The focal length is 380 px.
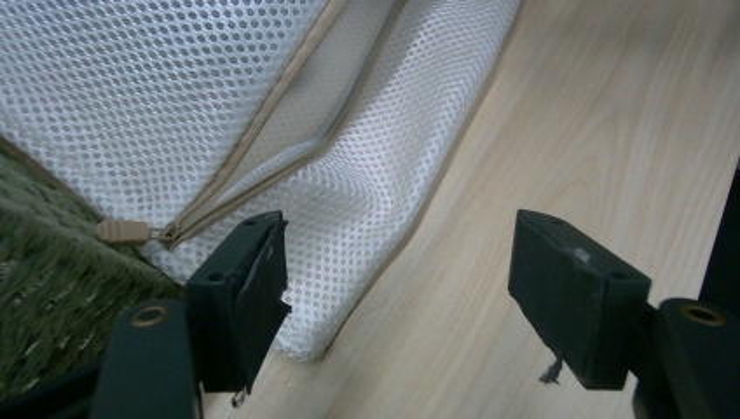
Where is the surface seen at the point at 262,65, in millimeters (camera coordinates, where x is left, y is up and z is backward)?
(42, 56, -147)

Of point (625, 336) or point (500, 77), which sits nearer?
point (625, 336)

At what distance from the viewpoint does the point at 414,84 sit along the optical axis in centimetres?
19.3

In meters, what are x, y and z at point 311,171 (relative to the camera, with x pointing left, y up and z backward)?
(0.026, 0.017, -0.168)

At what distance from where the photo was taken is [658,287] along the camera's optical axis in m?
0.164

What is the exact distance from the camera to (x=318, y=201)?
0.537 ft

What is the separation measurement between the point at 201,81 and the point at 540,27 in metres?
0.192

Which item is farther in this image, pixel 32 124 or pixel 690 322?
pixel 32 124

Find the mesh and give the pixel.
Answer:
[349, 175]

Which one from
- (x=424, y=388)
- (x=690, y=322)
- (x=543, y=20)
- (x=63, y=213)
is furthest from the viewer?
(x=543, y=20)

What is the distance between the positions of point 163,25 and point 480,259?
0.159m

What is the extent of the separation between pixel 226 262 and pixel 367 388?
95 mm

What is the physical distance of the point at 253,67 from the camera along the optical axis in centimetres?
14.7

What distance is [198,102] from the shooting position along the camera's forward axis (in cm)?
14.9

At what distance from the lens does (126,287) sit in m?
0.120

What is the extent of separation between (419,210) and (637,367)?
113mm

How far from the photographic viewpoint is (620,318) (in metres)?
0.068

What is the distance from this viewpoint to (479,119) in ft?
0.641
